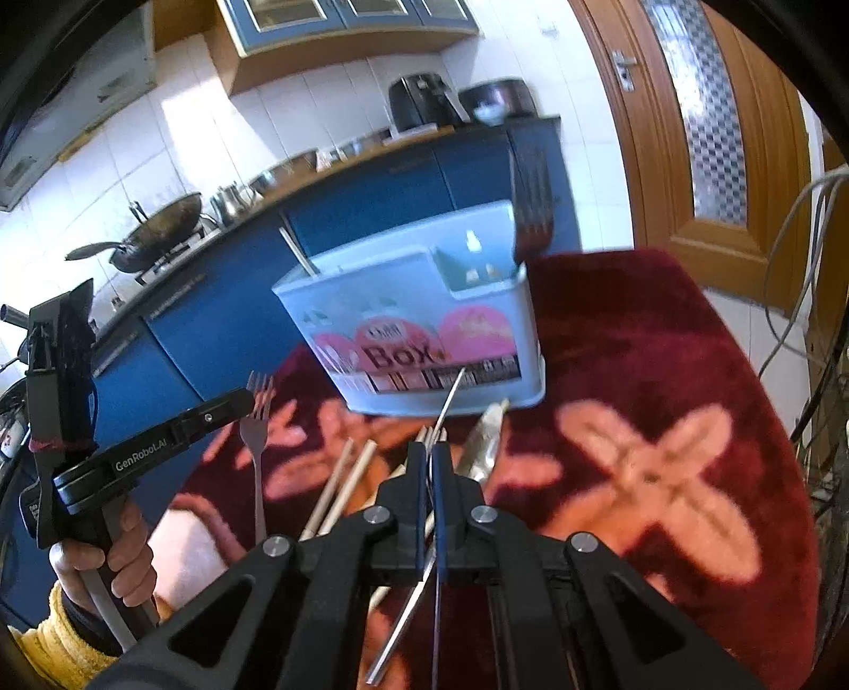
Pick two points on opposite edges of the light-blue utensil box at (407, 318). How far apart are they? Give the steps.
Actual size ≈ 15.7 cm
Opposite edges: (388, 230), (428, 415)
Size in the image = √((428 − 388)² + (415 − 230)²) = 189 px
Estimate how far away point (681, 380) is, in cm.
20.1
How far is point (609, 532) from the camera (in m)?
0.141
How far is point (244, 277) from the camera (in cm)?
60.2
